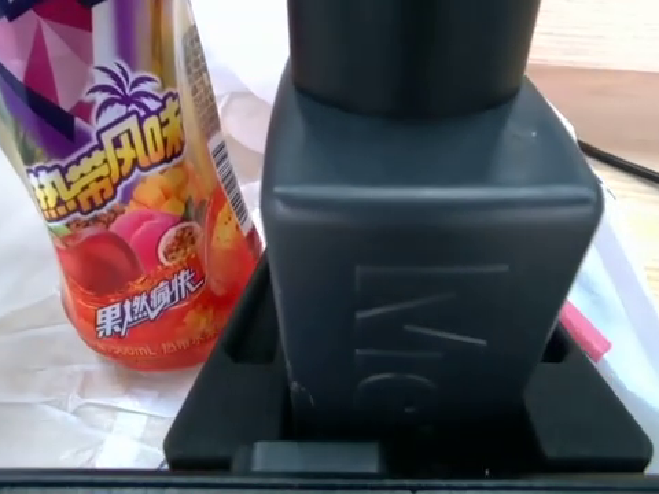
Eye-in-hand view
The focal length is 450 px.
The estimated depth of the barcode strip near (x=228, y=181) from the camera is 13.2 cm.
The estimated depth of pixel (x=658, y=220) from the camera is 19.6 cm.
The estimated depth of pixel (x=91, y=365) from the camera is 15.0 cm.
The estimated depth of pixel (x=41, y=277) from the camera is 17.0 cm.
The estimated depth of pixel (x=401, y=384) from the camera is 6.4 cm.
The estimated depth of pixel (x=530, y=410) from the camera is 6.9 cm.
